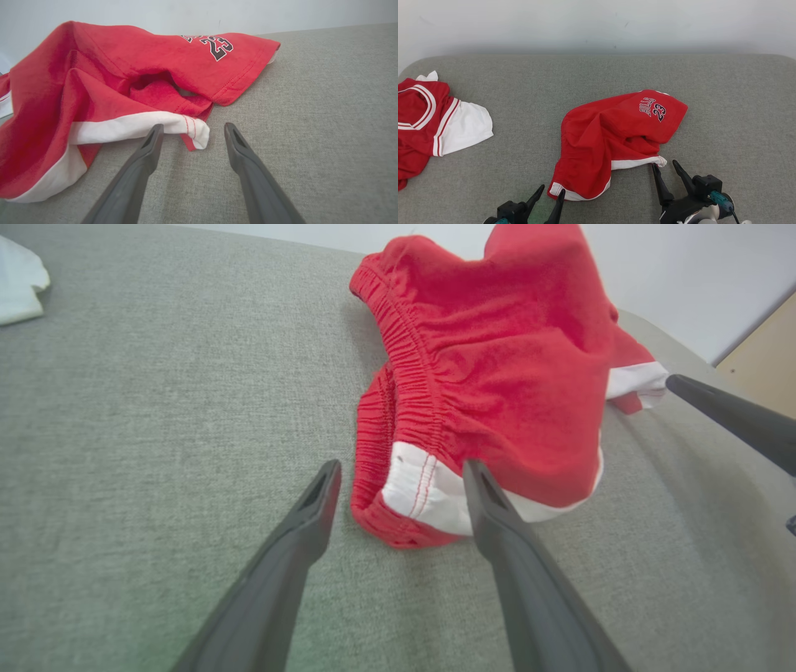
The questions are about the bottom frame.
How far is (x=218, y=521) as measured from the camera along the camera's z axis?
105 mm

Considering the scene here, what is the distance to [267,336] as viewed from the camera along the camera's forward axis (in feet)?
0.551

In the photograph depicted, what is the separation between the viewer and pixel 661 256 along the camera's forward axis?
0.635 m

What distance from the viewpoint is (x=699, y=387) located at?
20.6 centimetres

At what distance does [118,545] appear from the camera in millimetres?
93

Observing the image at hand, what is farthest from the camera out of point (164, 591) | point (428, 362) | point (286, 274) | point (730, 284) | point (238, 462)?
point (730, 284)

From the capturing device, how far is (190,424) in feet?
0.401

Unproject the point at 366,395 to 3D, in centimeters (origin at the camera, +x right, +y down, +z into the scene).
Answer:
(-1.8, -3.4, 15.4)

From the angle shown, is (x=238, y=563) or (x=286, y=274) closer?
(x=238, y=563)

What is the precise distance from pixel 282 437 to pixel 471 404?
84 mm

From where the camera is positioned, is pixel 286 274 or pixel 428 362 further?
pixel 286 274

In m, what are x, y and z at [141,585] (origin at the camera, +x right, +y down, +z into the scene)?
(-0.081, 0.038, 0.089)

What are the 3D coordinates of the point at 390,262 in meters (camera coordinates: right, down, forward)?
(-0.005, -0.109, 0.161)

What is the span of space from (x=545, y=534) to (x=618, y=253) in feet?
2.527

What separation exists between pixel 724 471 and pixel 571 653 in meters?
0.302

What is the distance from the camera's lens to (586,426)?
0.116 m

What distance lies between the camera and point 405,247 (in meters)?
0.153

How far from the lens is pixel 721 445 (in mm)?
267

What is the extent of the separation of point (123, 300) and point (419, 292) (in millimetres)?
163

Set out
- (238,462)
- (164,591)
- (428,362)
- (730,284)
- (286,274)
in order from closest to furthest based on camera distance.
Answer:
(164,591)
(238,462)
(428,362)
(286,274)
(730,284)

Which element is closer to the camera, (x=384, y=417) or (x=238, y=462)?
(x=238, y=462)

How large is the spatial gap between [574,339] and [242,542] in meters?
0.155

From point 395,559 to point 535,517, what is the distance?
6.4 centimetres
